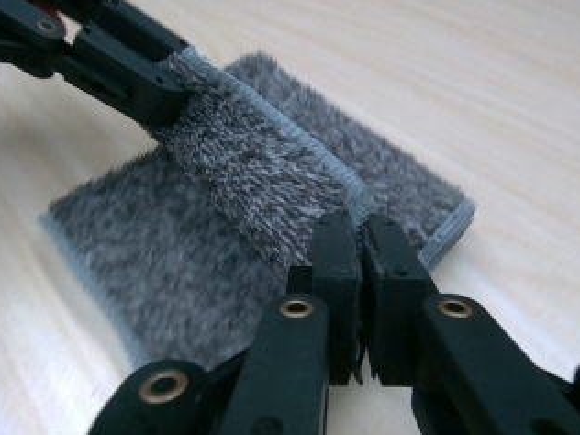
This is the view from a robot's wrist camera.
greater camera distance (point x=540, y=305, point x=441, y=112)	Point x=441, y=112.
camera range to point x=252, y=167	12.8 centimeters.
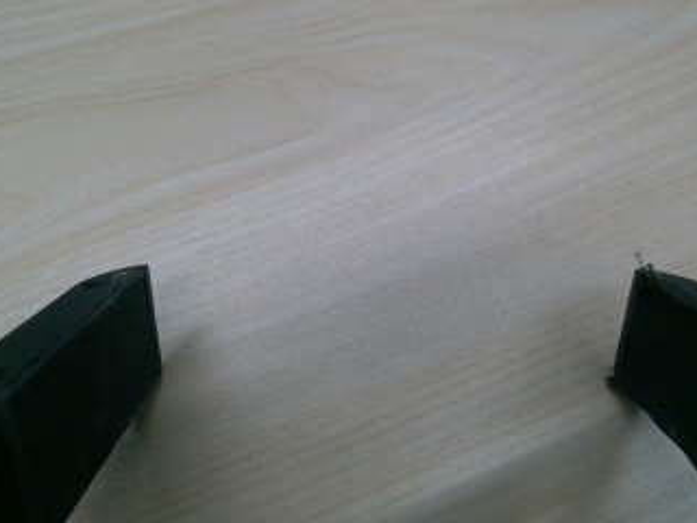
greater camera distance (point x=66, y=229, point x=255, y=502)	Point x=66, y=229.
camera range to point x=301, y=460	9.4 centimeters.
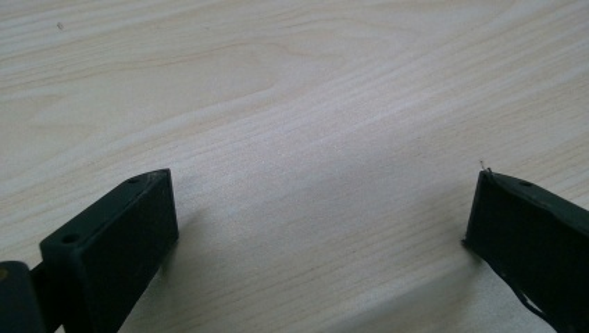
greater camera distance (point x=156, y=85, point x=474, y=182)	Point x=156, y=85.
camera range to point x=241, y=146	11.7 centimeters.
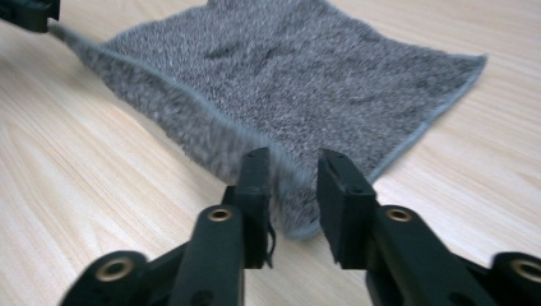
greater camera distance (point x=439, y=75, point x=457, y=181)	Point x=439, y=75.
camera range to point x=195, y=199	18.8 centimeters.
